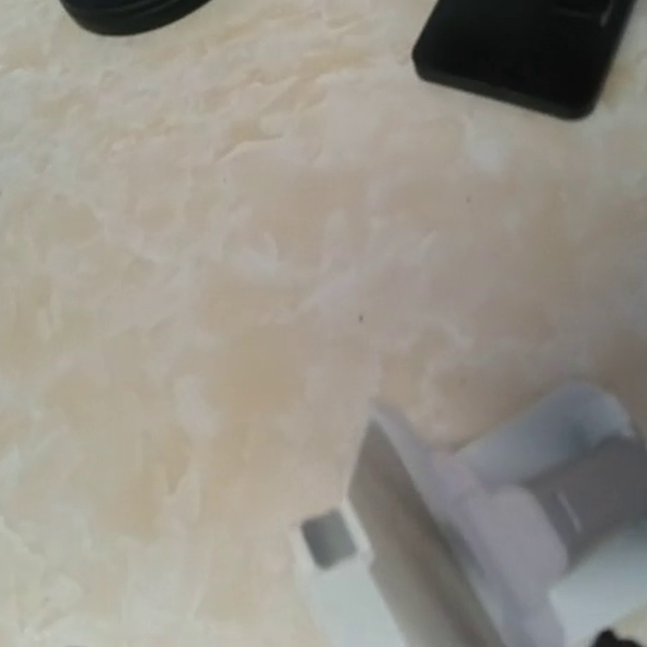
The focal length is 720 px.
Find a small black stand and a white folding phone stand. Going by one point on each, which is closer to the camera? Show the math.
Small black stand: pixel (526, 38), depth ≈ 24.8 cm
White folding phone stand: pixel (442, 556), depth ≈ 11.3 cm
Comparison: 11.3 < 24.8
Closer to the camera: white folding phone stand
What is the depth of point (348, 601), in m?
0.210
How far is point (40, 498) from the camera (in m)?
0.255
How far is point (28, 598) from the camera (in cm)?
24.4
